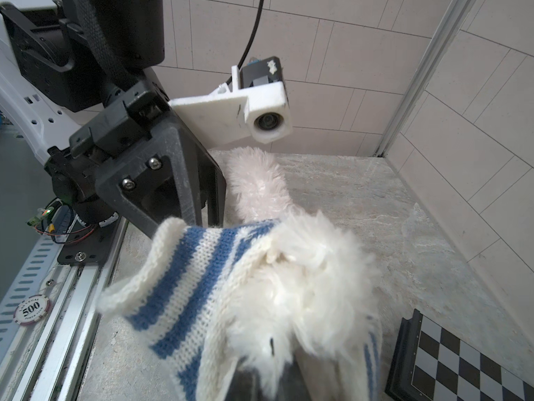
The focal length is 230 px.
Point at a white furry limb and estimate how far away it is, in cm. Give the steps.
Location: (256, 178)
Opposite edges: (231, 191), (284, 175)
Size in pixels = √((284 − 231)² + (191 − 175)²) = 55 px
Physical size ≈ 4.1 cm
Depth = focal length × physical size ÷ size in pixels = 230 × 4.1 ÷ 55 = 17.1 cm
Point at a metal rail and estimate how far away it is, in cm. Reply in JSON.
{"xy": [58, 309], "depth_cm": 34.7}
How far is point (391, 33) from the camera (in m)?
0.589
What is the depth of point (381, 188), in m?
0.655
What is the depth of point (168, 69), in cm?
58.6
